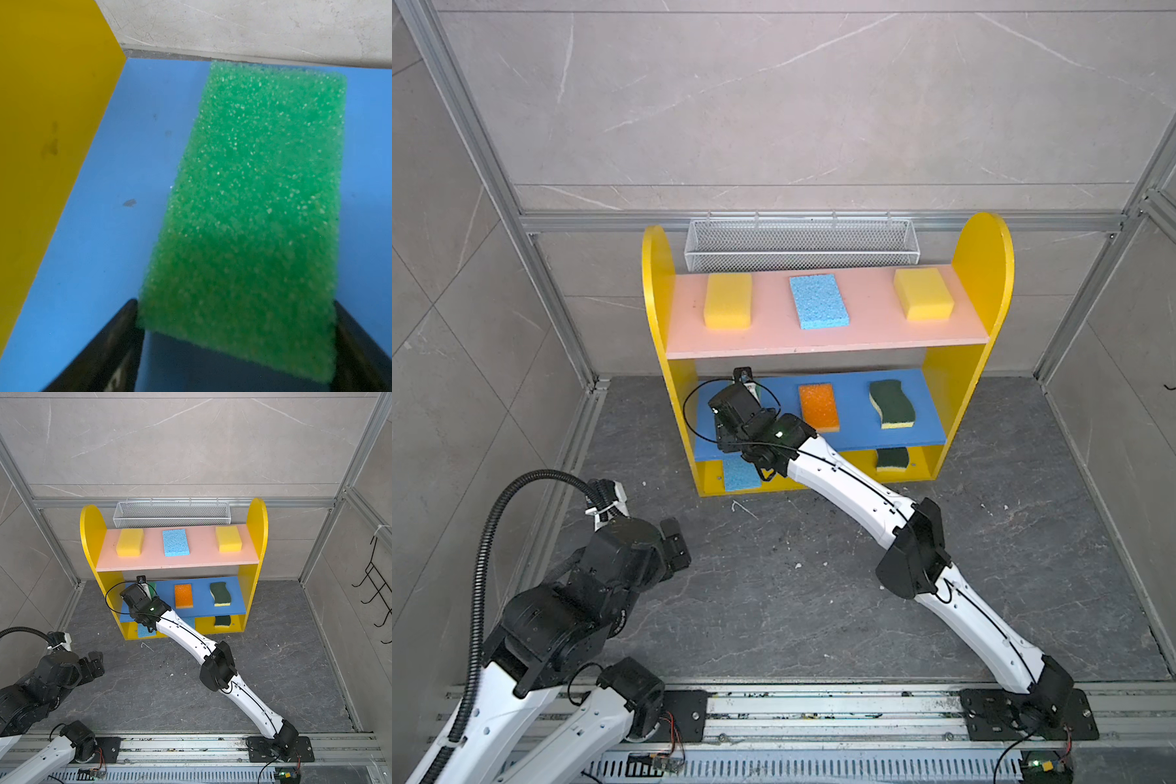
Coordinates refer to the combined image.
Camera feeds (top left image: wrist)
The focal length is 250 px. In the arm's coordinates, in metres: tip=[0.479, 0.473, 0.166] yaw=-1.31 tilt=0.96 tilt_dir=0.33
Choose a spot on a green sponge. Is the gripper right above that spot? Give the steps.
Green sponge: pixel (251, 212)
Spot straight below the gripper: (229, 310)
Offset right in the picture ~ 0.009 m
Offset up in the picture ~ 0.032 m
Picture right, in the arm's axes = (cos(yaw), sin(yaw)) = (cos(-1.31), sin(-1.31)) = (0.258, -0.966)
Picture up, in the arm's axes = (-sin(yaw), cos(yaw)) = (0.966, 0.258)
Move = offset right * picture right + offset up * picture up = 0.009 * (0.258, -0.966) + 0.032 * (0.966, 0.258) = (0.033, 0.000) m
Target = tip + move = (0.479, 0.473) + (0.033, 0.000) = (0.512, 0.473) m
Length of the move = sqrt(0.033**2 + 0.000**2) = 0.033 m
Lined up (within 0.02 m)? 0.033 >= 0.02, so no
